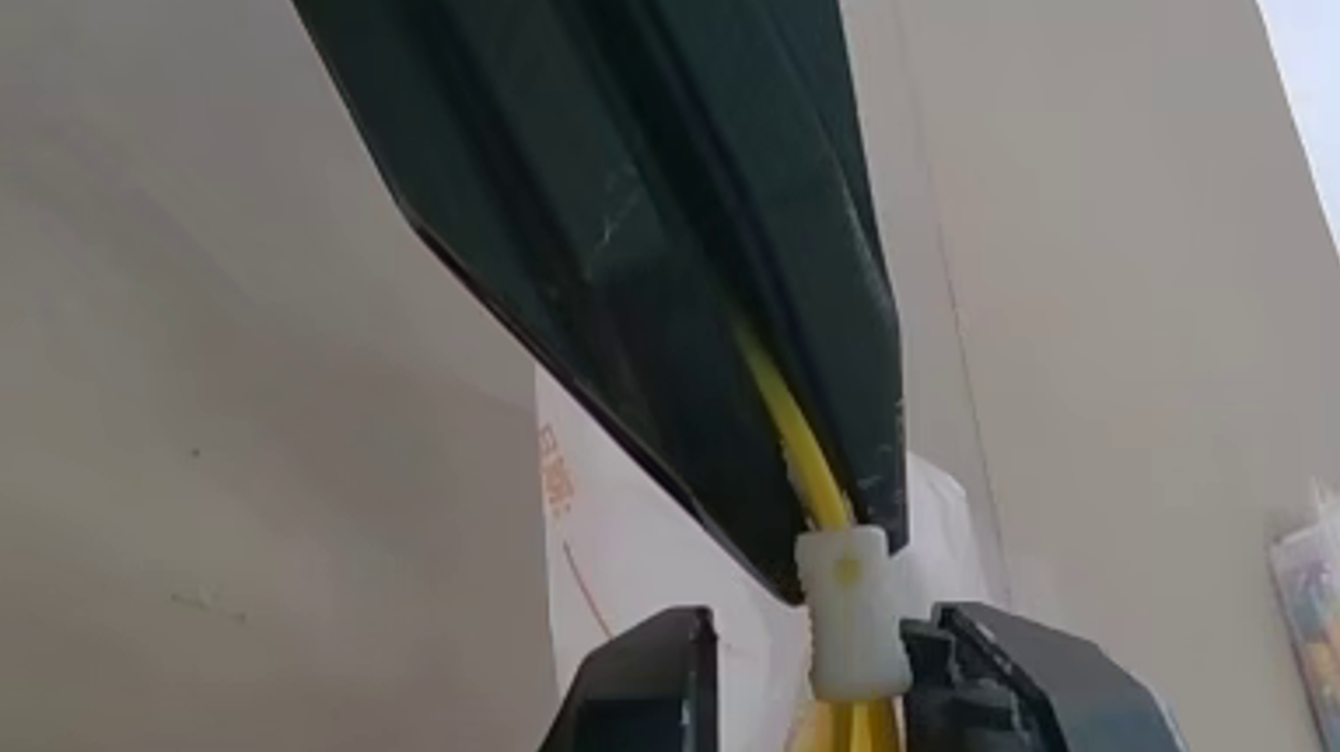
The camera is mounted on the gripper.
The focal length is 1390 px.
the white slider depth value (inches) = 3.6
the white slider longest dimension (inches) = 0.4
